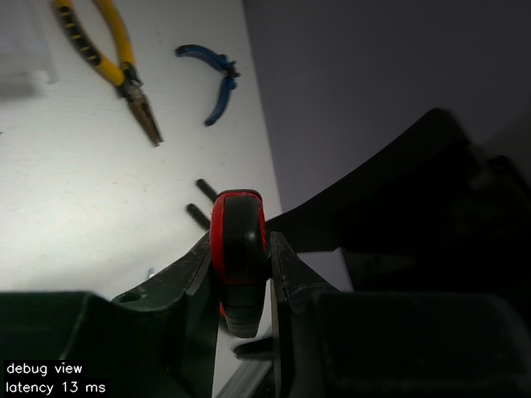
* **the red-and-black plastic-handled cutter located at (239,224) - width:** 0.018 m
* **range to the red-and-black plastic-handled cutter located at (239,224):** 0.100 m
